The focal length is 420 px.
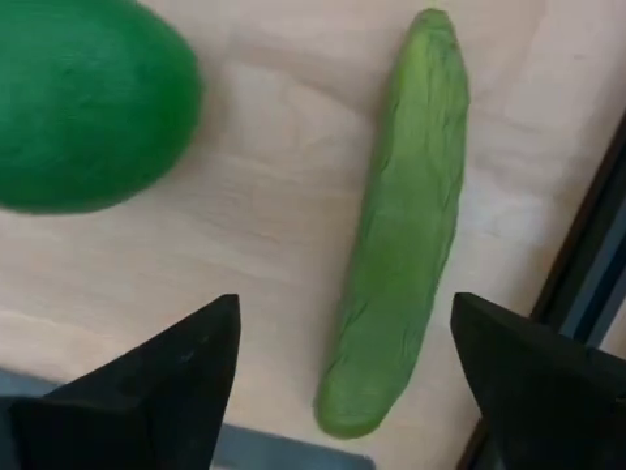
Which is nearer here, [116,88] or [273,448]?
[116,88]

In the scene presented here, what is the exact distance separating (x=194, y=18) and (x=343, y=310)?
0.118 m

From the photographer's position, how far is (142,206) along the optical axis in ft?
0.550

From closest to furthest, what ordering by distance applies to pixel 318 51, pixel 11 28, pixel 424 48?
1. pixel 11 28
2. pixel 424 48
3. pixel 318 51

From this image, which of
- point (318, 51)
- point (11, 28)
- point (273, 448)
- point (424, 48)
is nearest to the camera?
point (11, 28)

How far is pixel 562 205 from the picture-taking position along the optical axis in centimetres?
17.2

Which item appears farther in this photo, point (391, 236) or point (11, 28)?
point (391, 236)

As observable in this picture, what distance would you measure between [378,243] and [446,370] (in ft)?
0.271

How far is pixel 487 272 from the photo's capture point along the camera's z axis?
17.9cm

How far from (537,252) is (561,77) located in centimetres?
6.9

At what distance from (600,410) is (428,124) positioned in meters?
0.097

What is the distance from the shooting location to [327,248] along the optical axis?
0.174 m

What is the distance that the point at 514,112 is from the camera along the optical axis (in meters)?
0.163

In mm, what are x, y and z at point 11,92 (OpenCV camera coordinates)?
(-73, -34, 99)

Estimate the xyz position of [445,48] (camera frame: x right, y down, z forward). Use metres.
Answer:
(0.042, -0.059, 0.134)

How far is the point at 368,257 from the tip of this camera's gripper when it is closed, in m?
0.041

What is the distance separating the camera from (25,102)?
100 mm

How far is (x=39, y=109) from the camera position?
101 mm

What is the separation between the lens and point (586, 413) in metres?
0.062

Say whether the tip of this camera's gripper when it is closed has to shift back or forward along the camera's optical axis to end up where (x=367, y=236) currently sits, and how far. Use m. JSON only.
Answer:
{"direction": "forward", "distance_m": 0.037}

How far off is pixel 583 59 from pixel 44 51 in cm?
17.7

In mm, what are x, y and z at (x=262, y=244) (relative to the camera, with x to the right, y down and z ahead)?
(-21, 4, 173)

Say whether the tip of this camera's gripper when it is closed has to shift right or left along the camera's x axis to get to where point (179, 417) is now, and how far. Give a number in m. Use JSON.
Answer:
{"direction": "left", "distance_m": 0.030}

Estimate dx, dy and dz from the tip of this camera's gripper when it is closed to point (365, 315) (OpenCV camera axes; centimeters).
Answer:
(1.0, 0.9, 4.1)

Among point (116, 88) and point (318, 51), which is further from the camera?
point (318, 51)

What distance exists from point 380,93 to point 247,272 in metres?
0.088

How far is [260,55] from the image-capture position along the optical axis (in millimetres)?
155
